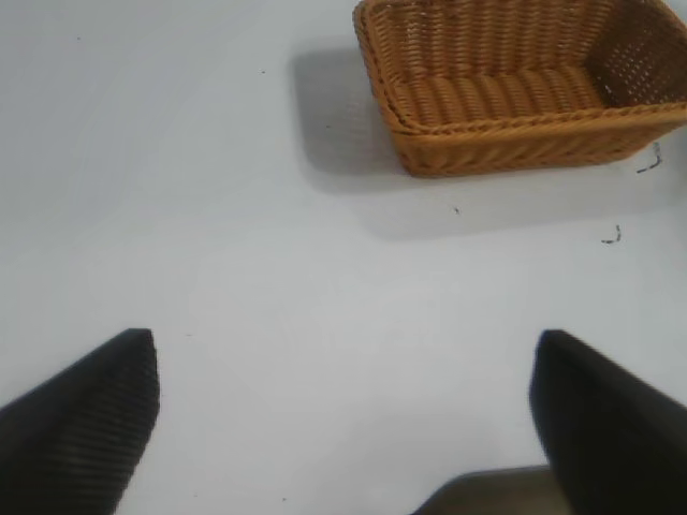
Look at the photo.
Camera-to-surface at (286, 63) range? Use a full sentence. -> From where the picture was taken, the surface at (286, 63) is about 0.520 metres away.
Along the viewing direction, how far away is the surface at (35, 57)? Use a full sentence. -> The image puts the surface at (35, 57) at a depth of 0.512 metres.
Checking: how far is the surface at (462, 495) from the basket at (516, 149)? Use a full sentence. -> A string stretched from the surface at (462, 495) to the basket at (516, 149) would measure 0.235 metres.
